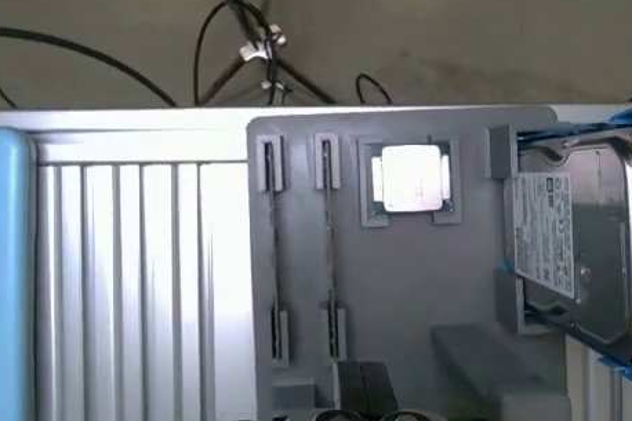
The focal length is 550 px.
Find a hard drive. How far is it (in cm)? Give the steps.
Position in the image: (599, 256)
Edge pixels: (595, 132), (609, 356)
Size in pixels = √((609 − 595)² + (356 − 132)²) = 224 px
Physical size ≈ 10.0 cm
Depth = focal length × physical size / size in pixels = 550 × 10.0 / 224 = 24.6 cm
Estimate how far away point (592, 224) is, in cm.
24.4
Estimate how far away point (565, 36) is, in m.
1.24
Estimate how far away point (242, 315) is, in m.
0.37
